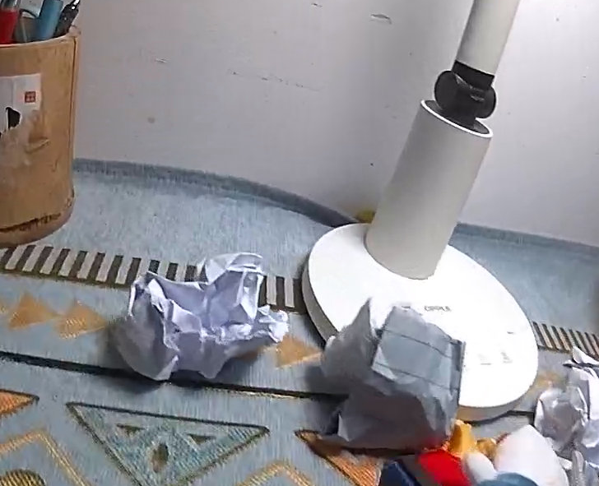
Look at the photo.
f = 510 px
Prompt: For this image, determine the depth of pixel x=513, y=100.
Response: Pixel x=513, y=100 is at a depth of 34.2 centimetres.

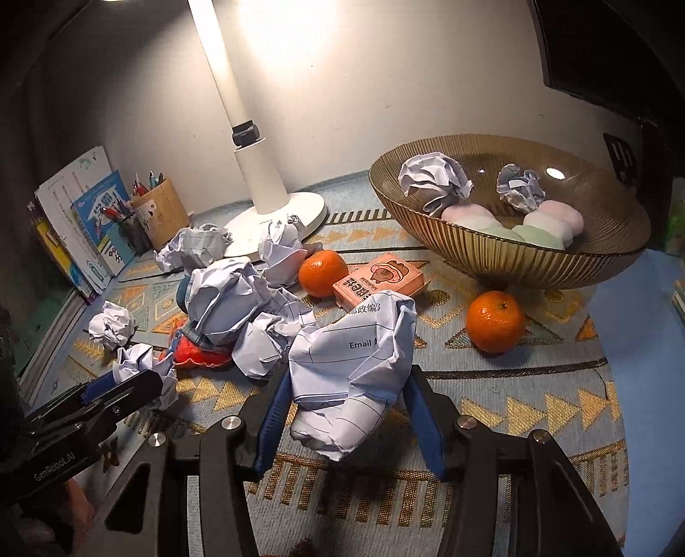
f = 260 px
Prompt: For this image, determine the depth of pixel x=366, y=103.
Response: Pixel x=366, y=103 is at a depth of 27.3 centimetres.

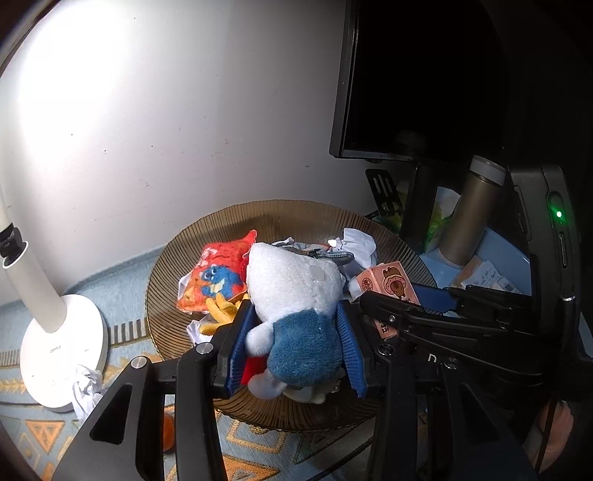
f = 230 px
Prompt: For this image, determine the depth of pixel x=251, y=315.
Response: Pixel x=251, y=315 is at a depth of 10.2 centimetres.

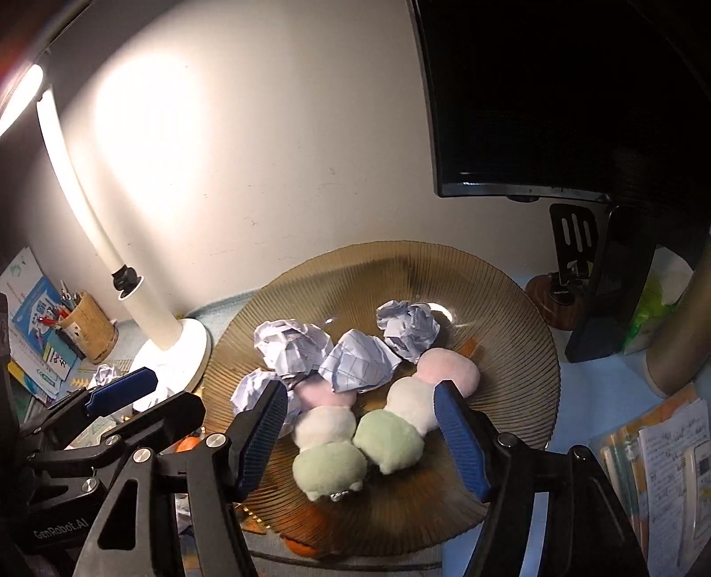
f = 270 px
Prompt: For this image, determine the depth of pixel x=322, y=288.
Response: Pixel x=322, y=288 is at a depth of 29.3 centimetres.

